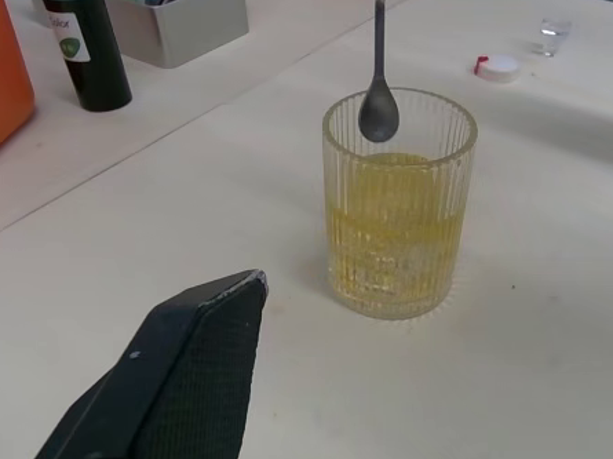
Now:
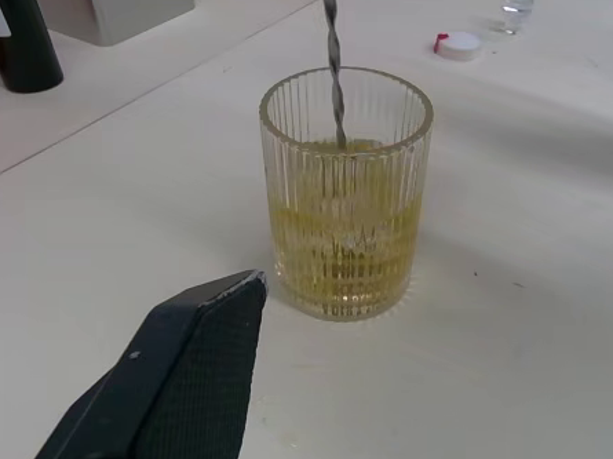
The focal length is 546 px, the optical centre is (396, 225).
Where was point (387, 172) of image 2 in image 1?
[435, 184]
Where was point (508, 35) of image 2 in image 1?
[547, 57]
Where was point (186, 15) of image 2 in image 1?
[241, 39]
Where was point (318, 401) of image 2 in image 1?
[367, 395]
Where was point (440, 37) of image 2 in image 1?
[480, 60]
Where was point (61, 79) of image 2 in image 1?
[130, 99]
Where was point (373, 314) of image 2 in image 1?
[418, 314]
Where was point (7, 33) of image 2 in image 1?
[87, 58]
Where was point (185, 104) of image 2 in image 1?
[242, 121]
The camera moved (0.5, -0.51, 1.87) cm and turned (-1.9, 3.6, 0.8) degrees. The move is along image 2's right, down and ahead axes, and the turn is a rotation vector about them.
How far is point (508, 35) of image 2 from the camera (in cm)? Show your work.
Same point in image 1: (547, 57)
Lens distortion: small
Without the rotation = (547, 57) rotated by (1.9, -3.6, -0.8) degrees = (510, 38)
Disparity in y = 38 - 35 = 3 px, too small to triangulate
Depth ≈ 50.4 cm
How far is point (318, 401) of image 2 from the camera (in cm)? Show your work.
Same point in image 1: (367, 395)
Lens distortion: small
Without the rotation = (367, 395) rotated by (1.9, -3.6, -0.8) degrees = (335, 377)
Disparity in y = 377 - 401 = -24 px
Pixels from centre = 377 - 225 = 152 px
Depth = (focal length * move down - pixels from centre * move ahead) / disparity = (546 * (-0.51) - 152 * 1.87) / (-24) = (-278.46 - 284.24) / (-24) = -562.7 / (-24) = 23.4 cm
